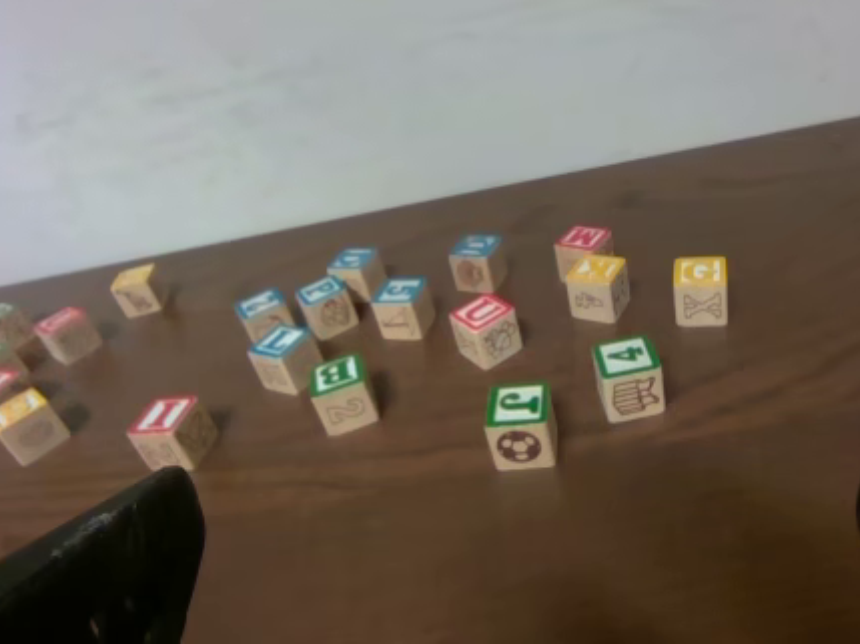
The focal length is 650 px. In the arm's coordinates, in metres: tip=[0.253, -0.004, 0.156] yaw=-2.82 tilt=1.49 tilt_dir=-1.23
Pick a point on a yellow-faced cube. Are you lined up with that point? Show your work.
Yellow-faced cube: at (596, 279)
Spot straight below the gripper: below the image
Gap right in the image: about 0.025 m
Gap up in the image: about 0.281 m
Image right, in the arm's axes = (cos(yaw), sin(yaw)) = (cos(-2.82), sin(-2.82)) = (-0.949, -0.316)
Image up, in the arm's axes = (-sin(yaw), cos(yaw)) = (0.316, -0.949)
Move = gap right * image right + gap up * image up = 0.025 * (-0.949, -0.316) + 0.281 * (0.316, -0.949) = (0.065, -0.275) m
Target = tip + move = (0.253, -0.004) + (0.065, -0.275) = (0.318, -0.279) m
Distance to move = sqrt(0.065^2 + (-0.275)^2) = 0.283 m
Lined up (within 0.02 m)? 0.283 >= 0.02, so no
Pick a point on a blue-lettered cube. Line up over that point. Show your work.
Blue-lettered cube: at (325, 301)
Spot straight below the gripper: below the image
Gap right in the image: about -0.157 m
Gap up in the image: about 0.311 m
Image right, in the arm's axes = (cos(yaw), sin(yaw)) = (cos(-2.82), sin(-2.82)) = (-0.949, -0.316)
Image up, in the arm's axes = (-sin(yaw), cos(yaw)) = (0.316, -0.949)
Move = gap right * image right + gap up * image up = -0.157 * (-0.949, -0.316) + 0.311 * (0.316, -0.949) = (0.247, -0.246) m
Target = tip + move = (0.253, -0.004) + (0.247, -0.246) = (0.500, -0.250) m
Distance to move = sqrt(0.247^2 + (-0.246)^2) = 0.349 m
Lined up already (within 0.02 m)? 0.349 >= 0.02, so no
